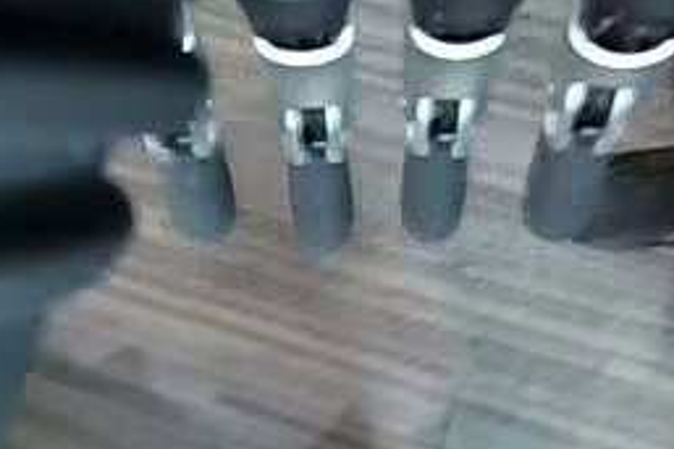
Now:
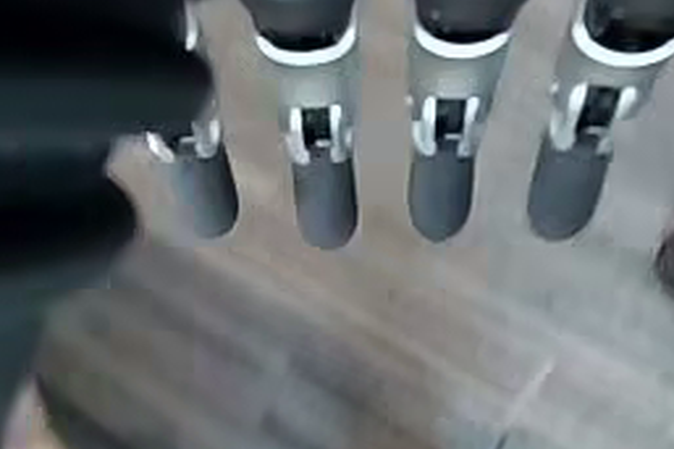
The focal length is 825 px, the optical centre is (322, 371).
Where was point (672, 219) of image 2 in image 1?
hidden
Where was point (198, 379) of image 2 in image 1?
[123, 433]
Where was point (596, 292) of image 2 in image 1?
[499, 252]
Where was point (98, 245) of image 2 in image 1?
on the gripper
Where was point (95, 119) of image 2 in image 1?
on the gripper
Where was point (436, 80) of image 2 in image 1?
on the gripper
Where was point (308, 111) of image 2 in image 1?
on the gripper
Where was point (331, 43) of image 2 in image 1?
on the gripper
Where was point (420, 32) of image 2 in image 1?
on the gripper
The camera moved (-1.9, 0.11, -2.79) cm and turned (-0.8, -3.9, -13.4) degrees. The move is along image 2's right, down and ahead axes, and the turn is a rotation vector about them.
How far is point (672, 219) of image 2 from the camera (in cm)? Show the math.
Same point in image 1: hidden, so can't triangulate
Estimated depth ≈ 62.5 cm
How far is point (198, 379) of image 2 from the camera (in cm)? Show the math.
Same point in image 1: (123, 433)
Lens distortion: small
With the camera's turn undone = (123, 433) rotated by (0.8, 3.9, 13.4) degrees = (174, 380)
Shift in x = 174 − 198 = -24 px
Pixels from centre = 174 − 322 = -148 px
Depth = (focal length × move right − pixels from centre × move ahead) / shift = (825 × (-1.9) − (-148) × (-2.79)) / (-24) = (-1567.5 − 412.92) / (-24) = -1980.42 / (-24) = 82.5 cm
